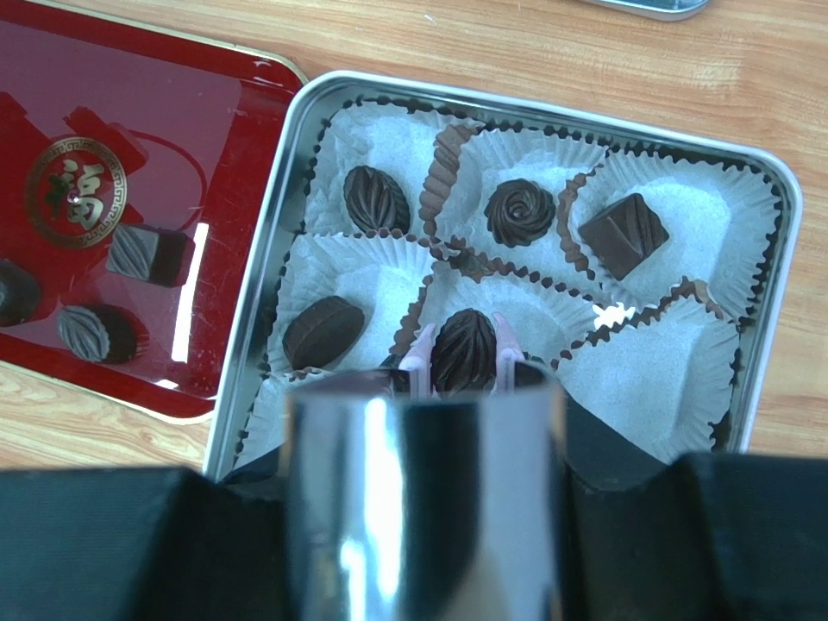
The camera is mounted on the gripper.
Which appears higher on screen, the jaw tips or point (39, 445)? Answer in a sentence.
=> In the camera image, the jaw tips appear higher than point (39, 445).
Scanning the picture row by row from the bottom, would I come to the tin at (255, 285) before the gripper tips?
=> No.
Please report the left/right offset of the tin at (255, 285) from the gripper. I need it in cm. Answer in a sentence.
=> Compared with the fingertips, the tin at (255, 285) sits off to the side by 7.7 cm to the left.
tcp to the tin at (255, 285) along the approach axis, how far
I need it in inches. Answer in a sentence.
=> Along the tool axis, the tin at (255, 285) sits beyond the tool tip by 2.3 in.
